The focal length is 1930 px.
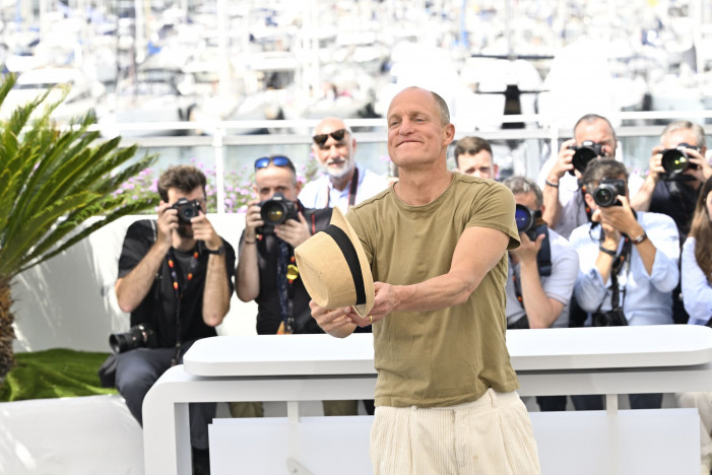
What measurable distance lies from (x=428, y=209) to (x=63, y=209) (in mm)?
5207

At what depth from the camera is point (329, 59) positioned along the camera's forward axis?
45269mm

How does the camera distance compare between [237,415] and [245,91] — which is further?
[245,91]

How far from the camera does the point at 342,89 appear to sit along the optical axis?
38.2m

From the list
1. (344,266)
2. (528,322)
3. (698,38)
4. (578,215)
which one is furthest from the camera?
(698,38)

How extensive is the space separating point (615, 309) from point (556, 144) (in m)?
3.54

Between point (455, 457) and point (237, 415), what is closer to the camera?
point (455, 457)

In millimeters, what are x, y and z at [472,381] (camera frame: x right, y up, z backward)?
(290, -357, -4781)

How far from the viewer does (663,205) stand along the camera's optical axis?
9.71 meters

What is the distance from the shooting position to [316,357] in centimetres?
552

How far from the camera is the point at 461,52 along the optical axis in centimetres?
4350

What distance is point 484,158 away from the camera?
368 inches

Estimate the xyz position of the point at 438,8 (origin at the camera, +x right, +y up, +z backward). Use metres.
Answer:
(2.21, 6.14, -51.69)

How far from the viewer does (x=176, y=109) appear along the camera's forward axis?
39.7m

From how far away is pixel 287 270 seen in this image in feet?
29.2

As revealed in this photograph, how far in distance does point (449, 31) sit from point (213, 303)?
41.2 metres

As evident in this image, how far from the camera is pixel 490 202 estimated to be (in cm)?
481

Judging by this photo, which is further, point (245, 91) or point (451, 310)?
point (245, 91)

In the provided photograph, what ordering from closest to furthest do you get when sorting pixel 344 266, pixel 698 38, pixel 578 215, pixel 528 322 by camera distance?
1. pixel 344 266
2. pixel 528 322
3. pixel 578 215
4. pixel 698 38

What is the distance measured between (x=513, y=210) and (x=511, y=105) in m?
18.7

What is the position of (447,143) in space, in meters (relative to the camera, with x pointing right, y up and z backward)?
(0.24, 0.24, -5.00)

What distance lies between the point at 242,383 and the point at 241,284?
3.40 meters

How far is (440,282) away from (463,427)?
449mm
